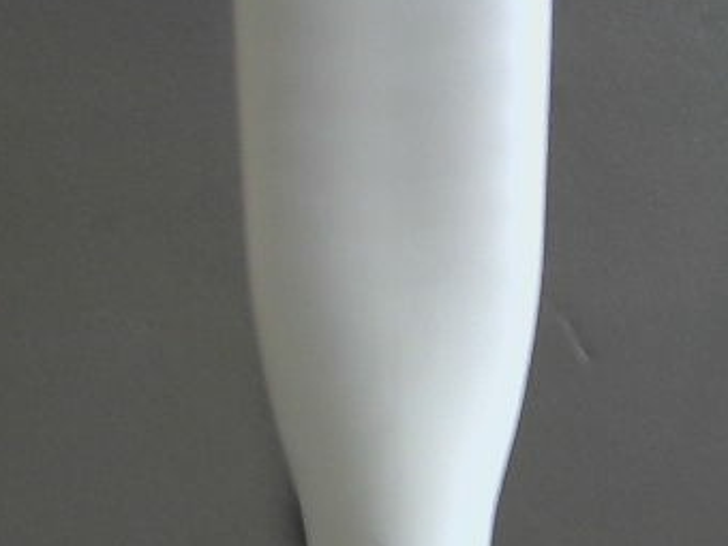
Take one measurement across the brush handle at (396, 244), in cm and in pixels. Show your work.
Physical size: about 3.6 cm
Edge pixels: (247, 244), (540, 244)
Size in the image = 540 - 247 = 293 px
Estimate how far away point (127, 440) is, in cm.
29.2
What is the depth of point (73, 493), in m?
0.296
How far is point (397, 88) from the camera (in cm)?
11.0
